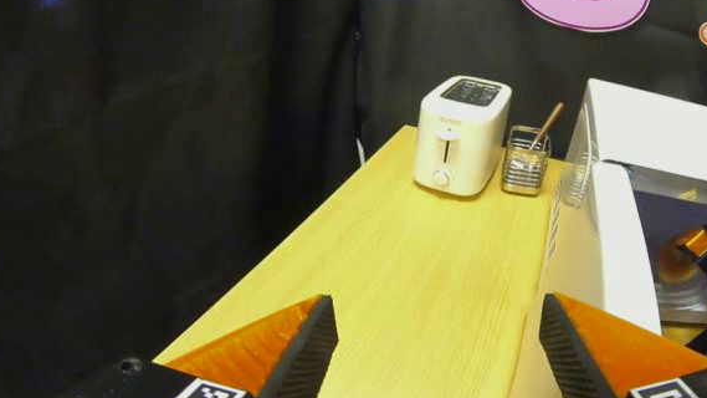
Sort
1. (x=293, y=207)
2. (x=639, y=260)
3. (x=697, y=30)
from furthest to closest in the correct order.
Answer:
(x=293, y=207)
(x=697, y=30)
(x=639, y=260)

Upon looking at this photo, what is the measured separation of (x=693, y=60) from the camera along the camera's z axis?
1.511 ft

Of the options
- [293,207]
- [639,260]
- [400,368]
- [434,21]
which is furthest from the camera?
[293,207]

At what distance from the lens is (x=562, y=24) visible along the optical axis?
580 mm

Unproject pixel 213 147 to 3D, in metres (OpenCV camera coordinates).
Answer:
(-0.222, -0.082, 0.591)

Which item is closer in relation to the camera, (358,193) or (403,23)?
(358,193)

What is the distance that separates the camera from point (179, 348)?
367 millimetres

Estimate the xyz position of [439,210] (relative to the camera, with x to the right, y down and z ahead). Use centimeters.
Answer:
(12.7, 2.2, 58.4)

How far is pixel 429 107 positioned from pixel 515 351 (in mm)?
390

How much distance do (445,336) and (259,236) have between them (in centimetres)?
45.3

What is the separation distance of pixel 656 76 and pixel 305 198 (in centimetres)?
77.4

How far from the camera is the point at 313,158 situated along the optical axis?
2.802 feet

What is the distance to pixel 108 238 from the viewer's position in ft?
1.595

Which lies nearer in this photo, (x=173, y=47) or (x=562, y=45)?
(x=173, y=47)

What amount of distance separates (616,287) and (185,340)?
1.314 feet

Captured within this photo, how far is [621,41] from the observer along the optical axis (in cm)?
53.0

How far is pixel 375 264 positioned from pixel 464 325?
0.457ft

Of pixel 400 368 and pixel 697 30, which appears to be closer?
pixel 400 368

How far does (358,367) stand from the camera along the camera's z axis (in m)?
0.369

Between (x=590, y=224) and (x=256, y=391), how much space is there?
0.234 m

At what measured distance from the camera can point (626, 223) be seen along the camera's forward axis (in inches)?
8.06

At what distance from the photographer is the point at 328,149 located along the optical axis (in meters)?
0.884

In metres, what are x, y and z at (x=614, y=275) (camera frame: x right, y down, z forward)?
(0.129, 0.051, 0.170)
